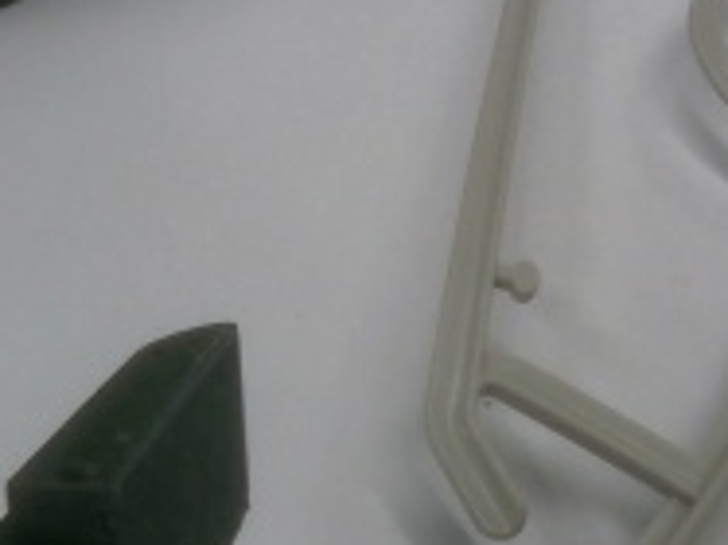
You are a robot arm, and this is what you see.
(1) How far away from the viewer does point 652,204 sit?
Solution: 23.2 centimetres.
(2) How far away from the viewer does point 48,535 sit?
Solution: 6.8 centimetres.
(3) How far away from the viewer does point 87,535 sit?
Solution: 6.8 centimetres.
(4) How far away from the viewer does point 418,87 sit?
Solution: 28.1 centimetres.
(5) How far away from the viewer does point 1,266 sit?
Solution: 25.3 centimetres.
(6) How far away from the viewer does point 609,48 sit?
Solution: 28.1 centimetres.
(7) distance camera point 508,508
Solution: 17.4 centimetres.
